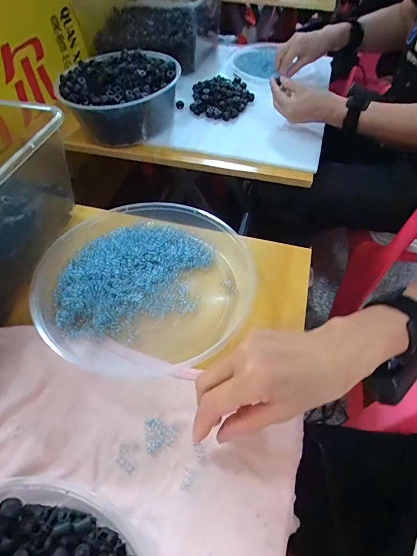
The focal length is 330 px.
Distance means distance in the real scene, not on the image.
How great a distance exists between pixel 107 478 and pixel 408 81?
2.569 ft

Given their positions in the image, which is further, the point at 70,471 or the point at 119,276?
the point at 119,276

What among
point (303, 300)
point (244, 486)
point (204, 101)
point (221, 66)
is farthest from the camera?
point (221, 66)

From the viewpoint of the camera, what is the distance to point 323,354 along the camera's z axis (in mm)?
250

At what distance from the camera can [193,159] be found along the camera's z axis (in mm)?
624

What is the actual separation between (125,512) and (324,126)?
0.68m

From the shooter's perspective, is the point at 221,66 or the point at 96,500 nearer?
the point at 96,500

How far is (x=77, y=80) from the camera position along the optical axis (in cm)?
60.2

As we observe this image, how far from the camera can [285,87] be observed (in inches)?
25.10

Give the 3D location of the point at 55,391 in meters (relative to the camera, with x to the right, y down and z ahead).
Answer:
(-0.146, 0.109, 0.316)

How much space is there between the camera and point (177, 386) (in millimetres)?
315

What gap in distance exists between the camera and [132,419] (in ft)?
0.99

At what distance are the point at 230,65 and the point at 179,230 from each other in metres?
0.60

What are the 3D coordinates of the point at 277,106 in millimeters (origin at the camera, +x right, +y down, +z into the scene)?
(135, -337, 647)

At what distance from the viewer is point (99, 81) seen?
2.004 ft

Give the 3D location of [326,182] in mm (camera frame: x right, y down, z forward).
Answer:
(213, -173, 595)

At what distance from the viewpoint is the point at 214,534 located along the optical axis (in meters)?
0.26

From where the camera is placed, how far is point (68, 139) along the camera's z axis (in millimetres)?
646

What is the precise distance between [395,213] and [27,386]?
2.139 feet

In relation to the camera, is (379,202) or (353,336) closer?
(353,336)

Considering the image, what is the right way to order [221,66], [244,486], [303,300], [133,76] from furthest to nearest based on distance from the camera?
1. [221,66]
2. [133,76]
3. [303,300]
4. [244,486]

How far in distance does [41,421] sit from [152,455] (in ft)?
0.35

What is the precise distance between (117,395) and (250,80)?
30.01 inches
